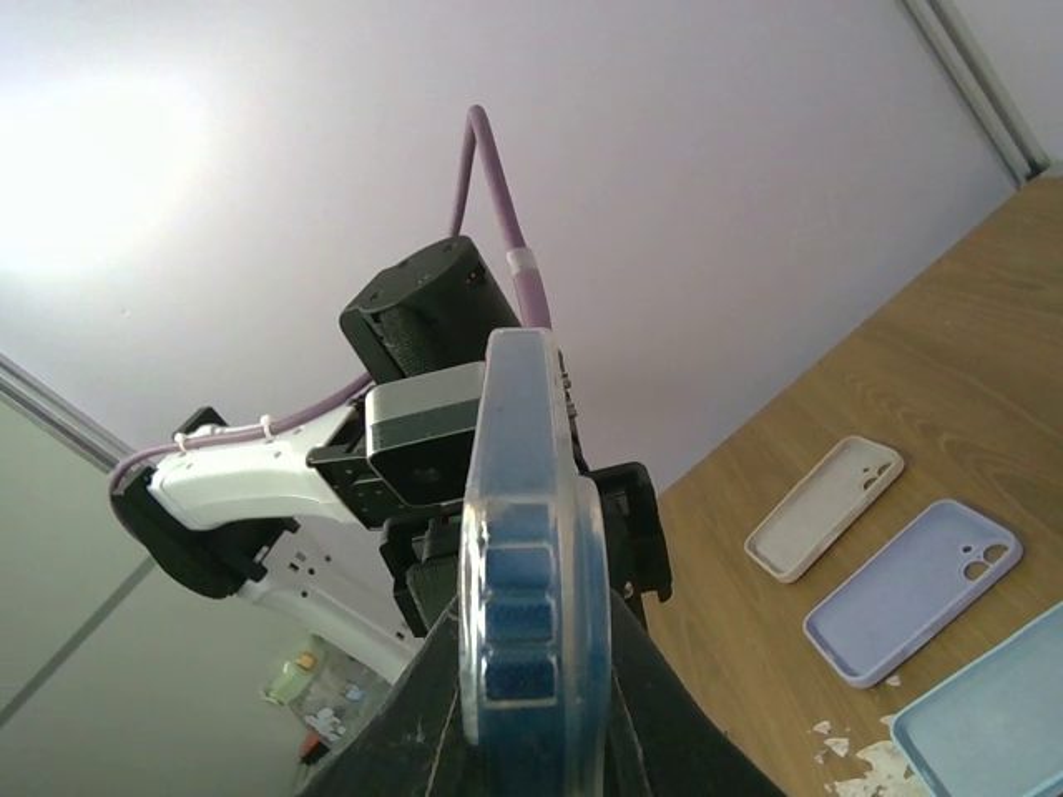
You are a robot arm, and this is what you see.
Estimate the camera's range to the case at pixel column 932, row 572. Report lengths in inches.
18.3 in

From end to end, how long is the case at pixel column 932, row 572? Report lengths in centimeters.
15.2 cm

